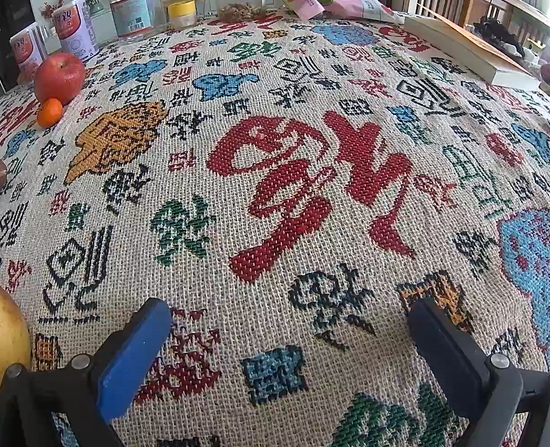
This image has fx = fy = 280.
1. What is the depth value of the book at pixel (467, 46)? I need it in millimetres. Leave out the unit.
254
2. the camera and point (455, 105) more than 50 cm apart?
No
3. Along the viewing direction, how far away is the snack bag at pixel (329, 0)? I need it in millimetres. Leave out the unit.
320
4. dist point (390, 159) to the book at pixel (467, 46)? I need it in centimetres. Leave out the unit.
28.3
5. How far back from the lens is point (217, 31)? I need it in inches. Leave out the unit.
13.3
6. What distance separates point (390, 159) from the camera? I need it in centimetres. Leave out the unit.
16.1
